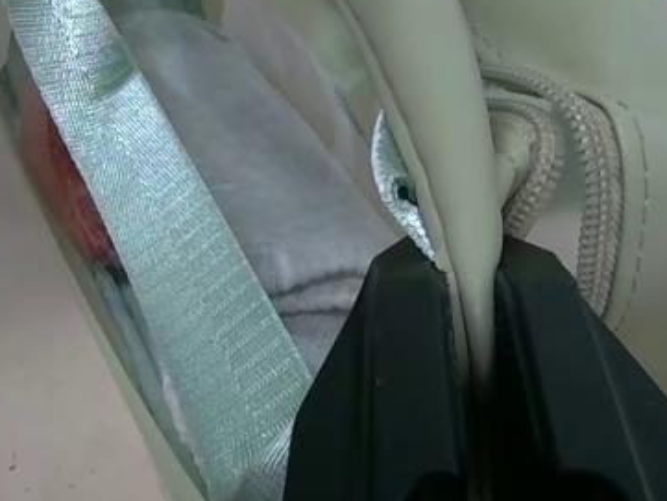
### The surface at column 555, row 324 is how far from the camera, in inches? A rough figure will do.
Roughly 3 in from the viewpoint.

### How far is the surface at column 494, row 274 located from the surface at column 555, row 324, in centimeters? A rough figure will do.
1 cm or so.

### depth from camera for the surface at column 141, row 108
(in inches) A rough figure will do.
That's 6 in.

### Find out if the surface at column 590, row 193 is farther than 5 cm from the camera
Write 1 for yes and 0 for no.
1

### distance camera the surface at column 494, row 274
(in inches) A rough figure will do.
Estimated at 3 in.

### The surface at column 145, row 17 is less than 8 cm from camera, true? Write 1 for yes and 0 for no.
0

